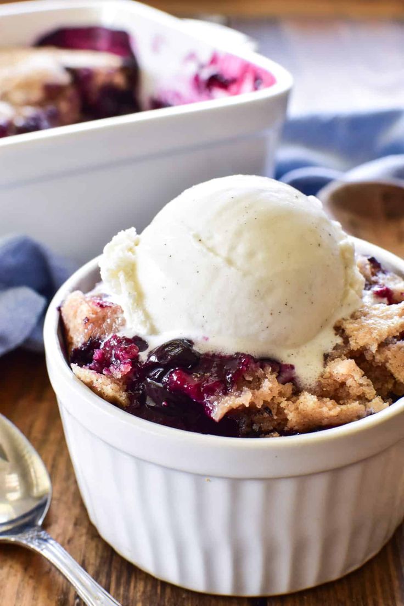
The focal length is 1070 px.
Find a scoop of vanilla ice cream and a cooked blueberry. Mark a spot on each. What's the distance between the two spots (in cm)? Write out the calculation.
Scoop of vanilla ice cream: pixel (238, 273), depth ≈ 25.2 cm
Cooked blueberry: pixel (174, 354), depth ≈ 24.6 cm
Difference across the image ≈ 2.4 cm
Depth difference = 25.2 − 24.6 = 0.6 cm
Distance = √(difference across the image² + depth difference²) = √(2.4² + 0.6²) = 2.5 cm
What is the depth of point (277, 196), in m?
0.262
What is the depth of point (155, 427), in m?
0.233
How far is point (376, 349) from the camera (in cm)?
25.1
